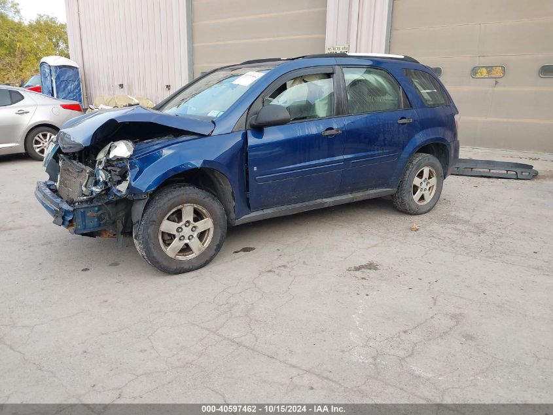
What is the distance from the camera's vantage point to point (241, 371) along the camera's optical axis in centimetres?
263

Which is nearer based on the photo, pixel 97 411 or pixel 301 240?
pixel 97 411

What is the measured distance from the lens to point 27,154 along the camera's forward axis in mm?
9516

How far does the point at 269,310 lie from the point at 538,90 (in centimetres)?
794

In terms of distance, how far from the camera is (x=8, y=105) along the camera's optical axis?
27.5ft

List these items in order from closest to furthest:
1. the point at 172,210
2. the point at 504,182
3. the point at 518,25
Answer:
the point at 172,210
the point at 504,182
the point at 518,25

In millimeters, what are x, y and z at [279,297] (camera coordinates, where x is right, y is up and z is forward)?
(25, -685, 3494)

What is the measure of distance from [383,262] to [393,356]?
1.45m

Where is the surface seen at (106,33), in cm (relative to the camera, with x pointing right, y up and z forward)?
(-590, 602, 1588)

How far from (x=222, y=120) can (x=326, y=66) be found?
1.31 metres

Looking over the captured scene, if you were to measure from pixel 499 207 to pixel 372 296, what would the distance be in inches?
126

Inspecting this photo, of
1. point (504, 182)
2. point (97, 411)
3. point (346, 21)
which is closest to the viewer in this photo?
point (97, 411)

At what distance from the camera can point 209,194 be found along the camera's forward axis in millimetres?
3898

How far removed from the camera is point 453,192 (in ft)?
21.6

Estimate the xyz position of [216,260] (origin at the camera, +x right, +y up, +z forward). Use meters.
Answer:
(-0.55, -0.48, 4.18)

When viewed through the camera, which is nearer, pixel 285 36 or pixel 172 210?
pixel 172 210

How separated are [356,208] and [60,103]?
6.55m

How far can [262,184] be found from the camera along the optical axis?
4.14 meters

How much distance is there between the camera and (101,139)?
153 inches

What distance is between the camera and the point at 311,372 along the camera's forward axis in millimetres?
2611

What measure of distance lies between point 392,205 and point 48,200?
12.8 feet

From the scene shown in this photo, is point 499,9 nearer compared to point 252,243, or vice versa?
point 252,243

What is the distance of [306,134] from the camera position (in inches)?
170
